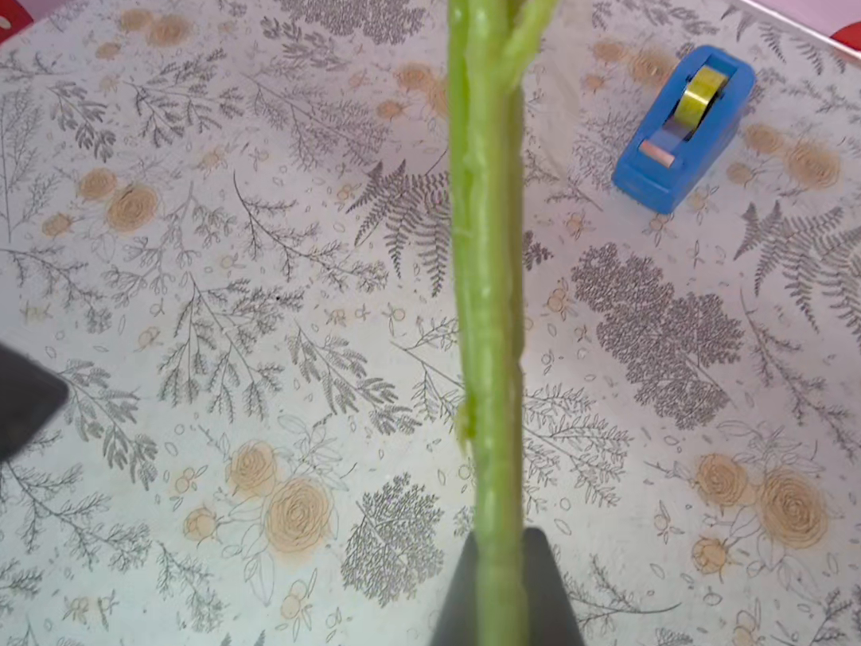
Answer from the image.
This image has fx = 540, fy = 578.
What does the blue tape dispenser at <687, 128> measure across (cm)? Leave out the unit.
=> 5.9
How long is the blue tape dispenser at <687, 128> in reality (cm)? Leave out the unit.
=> 12.5
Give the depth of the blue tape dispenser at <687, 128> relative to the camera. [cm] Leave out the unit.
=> 38.9
